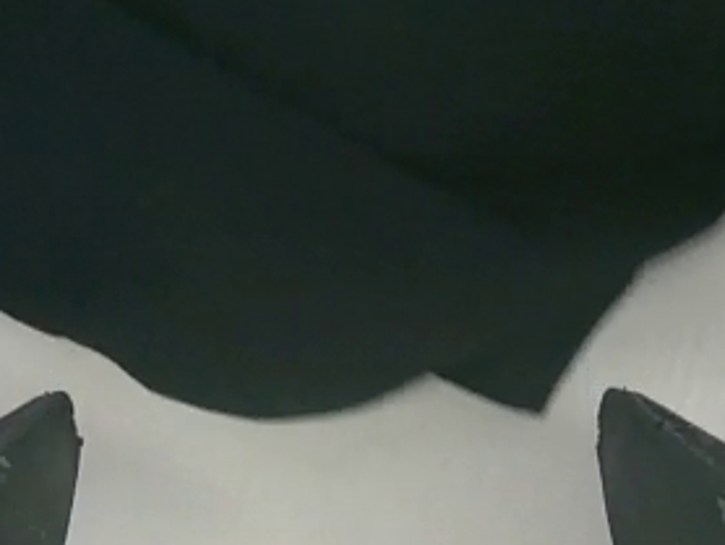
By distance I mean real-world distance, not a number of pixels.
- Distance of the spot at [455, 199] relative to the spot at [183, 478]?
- About 17.7 cm apart.
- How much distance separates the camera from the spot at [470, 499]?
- It's about 36.3 cm away.
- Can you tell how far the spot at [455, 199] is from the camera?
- It's roughly 32.0 cm from the lens.
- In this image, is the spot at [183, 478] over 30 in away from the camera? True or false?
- false
